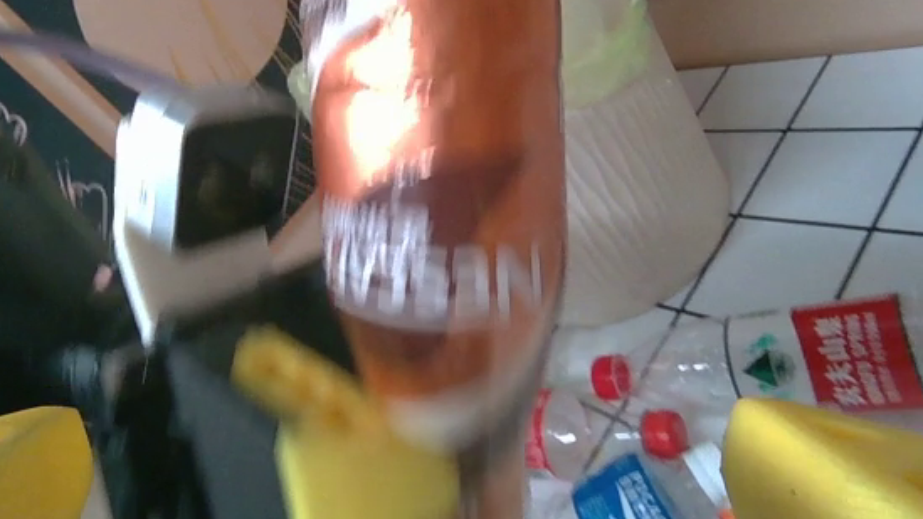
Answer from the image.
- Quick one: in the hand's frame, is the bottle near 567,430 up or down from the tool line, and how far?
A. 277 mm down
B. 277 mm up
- A
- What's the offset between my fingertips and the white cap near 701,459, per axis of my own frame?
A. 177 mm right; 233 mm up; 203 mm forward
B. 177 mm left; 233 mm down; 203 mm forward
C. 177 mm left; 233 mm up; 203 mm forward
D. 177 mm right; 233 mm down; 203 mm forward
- D
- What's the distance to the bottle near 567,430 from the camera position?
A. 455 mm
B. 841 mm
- A
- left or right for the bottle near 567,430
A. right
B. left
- A
